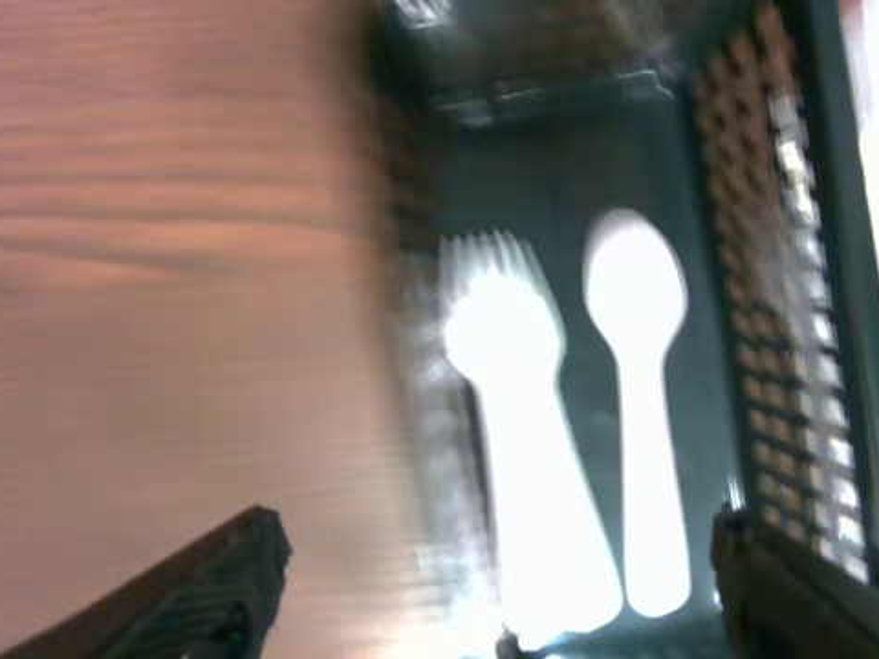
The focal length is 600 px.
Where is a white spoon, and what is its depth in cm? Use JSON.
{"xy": [638, 403], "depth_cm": 24.2}
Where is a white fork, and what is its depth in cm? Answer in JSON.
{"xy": [524, 449], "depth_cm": 24.5}
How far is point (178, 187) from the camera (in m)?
0.240
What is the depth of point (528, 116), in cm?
23.7
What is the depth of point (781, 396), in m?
0.216
